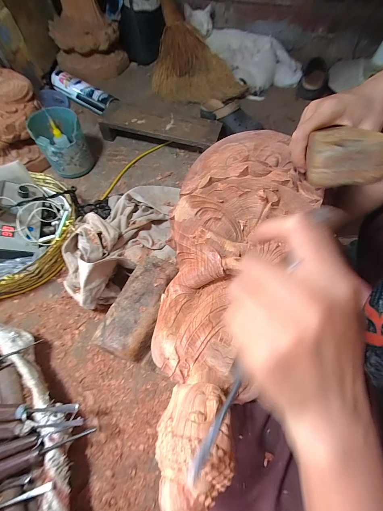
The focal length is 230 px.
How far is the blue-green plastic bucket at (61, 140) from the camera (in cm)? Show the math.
Endpoints: (43, 108), (79, 177)
Actual size ≈ 19.6 cm
Size in pixels = √((79 − 43)² + (177 − 108)²) = 78 px
Distance from the camera = focal length × actual size ÷ size in pixels = 230 × 19.6 ÷ 78 = 57.8 cm
